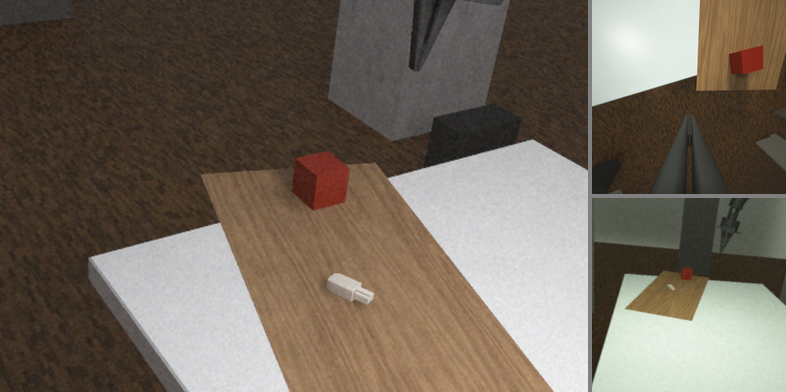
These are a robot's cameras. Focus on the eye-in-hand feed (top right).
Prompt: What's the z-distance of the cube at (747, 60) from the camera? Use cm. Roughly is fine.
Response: The camera is separated from the cube at (747, 60) by 19 cm.

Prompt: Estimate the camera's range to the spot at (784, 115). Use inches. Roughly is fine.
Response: The distance from the camera to the spot at (784, 115) is 45 in.

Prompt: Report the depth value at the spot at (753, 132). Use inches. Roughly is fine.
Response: From the lens, the spot at (753, 132) is about 52 in away.

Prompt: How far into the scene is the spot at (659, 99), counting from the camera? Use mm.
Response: The camera sees the spot at (659, 99) at a depth of 1002 mm.

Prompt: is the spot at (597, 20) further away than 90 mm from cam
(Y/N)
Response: Y

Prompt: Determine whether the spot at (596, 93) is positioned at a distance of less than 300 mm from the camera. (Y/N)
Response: Y

